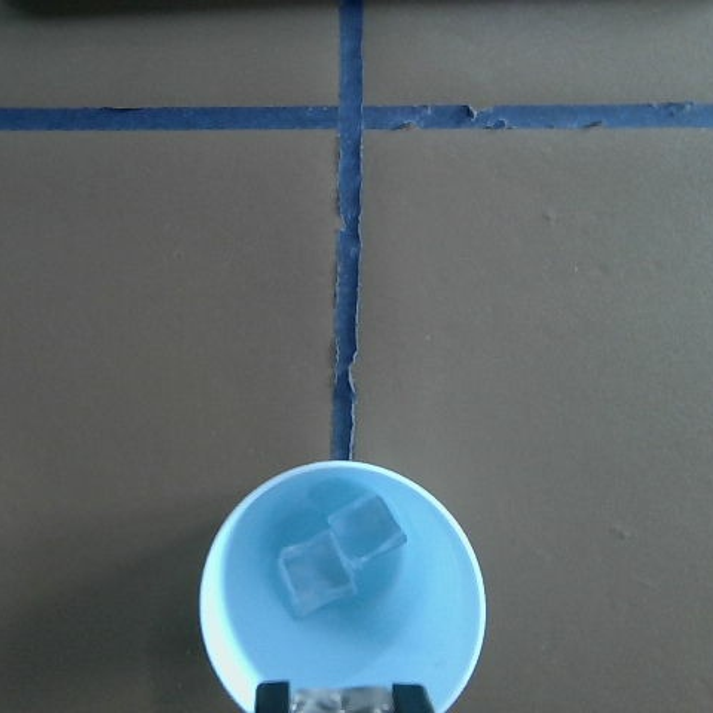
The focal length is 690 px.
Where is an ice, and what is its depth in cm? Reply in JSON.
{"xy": [364, 528], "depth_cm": 25.9}
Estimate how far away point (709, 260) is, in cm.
26.8
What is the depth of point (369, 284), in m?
0.275
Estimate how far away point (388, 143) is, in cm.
28.0
